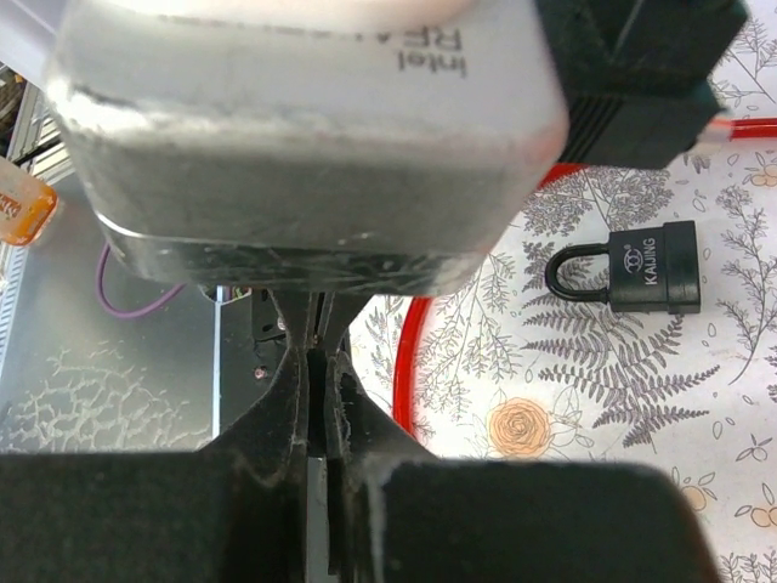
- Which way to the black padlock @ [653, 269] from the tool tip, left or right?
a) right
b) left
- a
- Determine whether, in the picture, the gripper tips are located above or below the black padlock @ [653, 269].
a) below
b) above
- a
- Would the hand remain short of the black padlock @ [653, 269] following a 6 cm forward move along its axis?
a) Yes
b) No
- a
